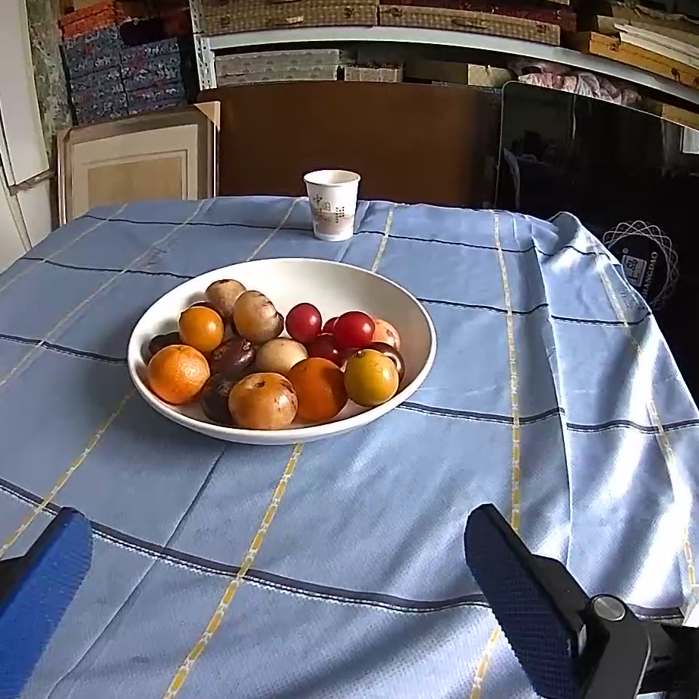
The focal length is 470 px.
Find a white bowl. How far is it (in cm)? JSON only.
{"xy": [338, 288], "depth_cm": 46.9}
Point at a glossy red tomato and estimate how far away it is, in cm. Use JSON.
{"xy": [304, 319], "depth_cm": 36.6}
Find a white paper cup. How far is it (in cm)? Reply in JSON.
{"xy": [329, 189], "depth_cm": 55.2}
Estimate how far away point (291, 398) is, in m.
0.301
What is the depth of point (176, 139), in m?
1.339
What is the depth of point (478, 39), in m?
0.970
